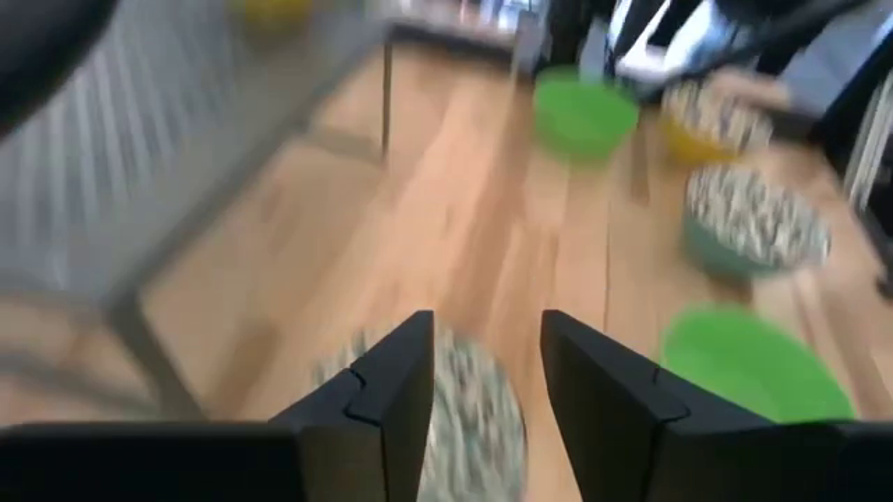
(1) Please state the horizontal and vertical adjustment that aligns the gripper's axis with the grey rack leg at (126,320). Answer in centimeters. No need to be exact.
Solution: 14 cm left and 3 cm down
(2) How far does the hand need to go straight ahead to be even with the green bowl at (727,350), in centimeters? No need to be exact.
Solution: Approximately 19 cm
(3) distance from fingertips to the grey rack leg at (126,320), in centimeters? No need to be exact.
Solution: Approximately 15 cm
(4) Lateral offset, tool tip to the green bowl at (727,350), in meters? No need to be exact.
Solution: 0.20 m right
